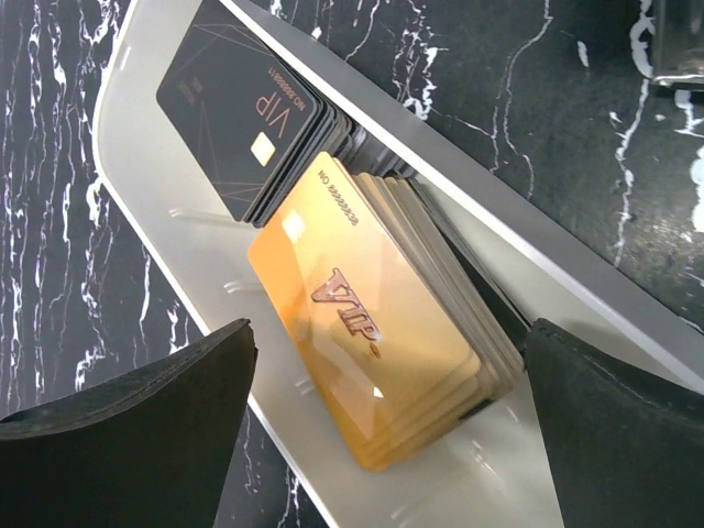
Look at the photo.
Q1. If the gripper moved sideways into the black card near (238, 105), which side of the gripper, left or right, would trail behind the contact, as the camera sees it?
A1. right

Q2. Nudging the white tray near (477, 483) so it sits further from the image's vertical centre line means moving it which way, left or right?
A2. right

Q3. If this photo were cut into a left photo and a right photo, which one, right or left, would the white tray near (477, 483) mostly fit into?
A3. right

